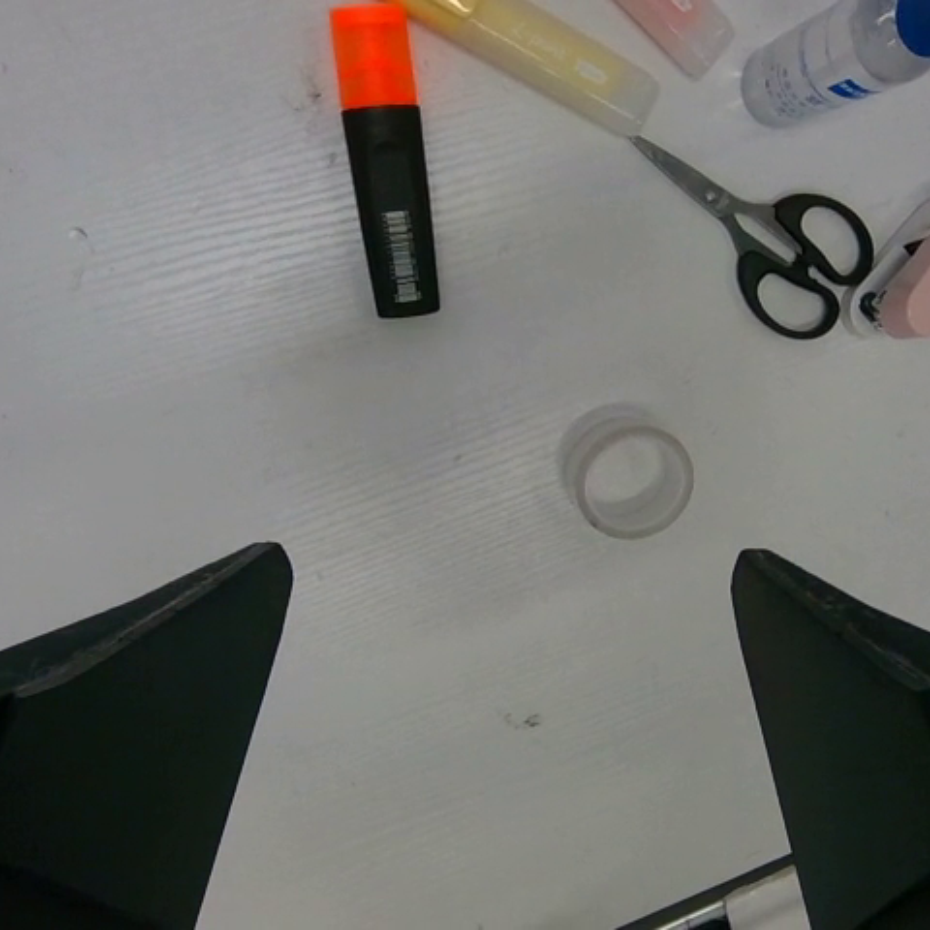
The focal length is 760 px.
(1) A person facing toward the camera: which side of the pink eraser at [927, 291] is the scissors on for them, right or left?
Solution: right
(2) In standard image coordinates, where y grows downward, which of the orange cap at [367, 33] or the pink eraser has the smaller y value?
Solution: the orange cap
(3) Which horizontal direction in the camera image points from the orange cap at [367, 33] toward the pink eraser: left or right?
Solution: right
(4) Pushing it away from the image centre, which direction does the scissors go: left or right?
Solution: right
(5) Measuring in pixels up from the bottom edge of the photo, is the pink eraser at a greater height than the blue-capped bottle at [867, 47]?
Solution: no
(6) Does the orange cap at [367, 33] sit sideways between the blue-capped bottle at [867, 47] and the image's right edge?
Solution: no
